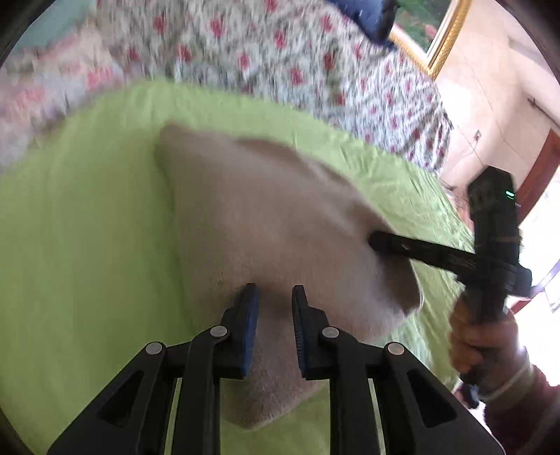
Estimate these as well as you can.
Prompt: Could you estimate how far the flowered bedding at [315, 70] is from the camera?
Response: 44.4 cm

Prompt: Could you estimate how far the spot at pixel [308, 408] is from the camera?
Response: 12.5 cm

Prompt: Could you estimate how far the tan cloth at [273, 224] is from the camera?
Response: 16.0 cm

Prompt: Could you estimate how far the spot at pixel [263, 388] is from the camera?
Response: 9.0 cm

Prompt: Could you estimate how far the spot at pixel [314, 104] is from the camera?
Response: 52.8 cm

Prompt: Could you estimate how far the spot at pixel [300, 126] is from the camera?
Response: 46.6 cm

